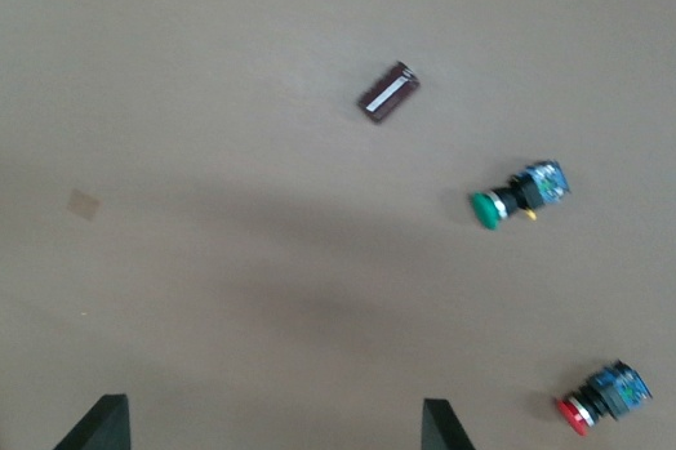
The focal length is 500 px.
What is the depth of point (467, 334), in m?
0.50
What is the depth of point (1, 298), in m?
0.53
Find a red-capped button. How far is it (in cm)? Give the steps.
Position in the image: (600, 396)
Edges: (568, 422), (639, 375)
Apparent span = sqrt((639 - 568)^2 + (422 - 375)^2) = 85 px
Physical span: about 8.0 cm
Distance = focal length * physical span / apparent span = 500 * 8.0 / 85 = 47.1 cm
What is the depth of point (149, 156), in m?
0.49
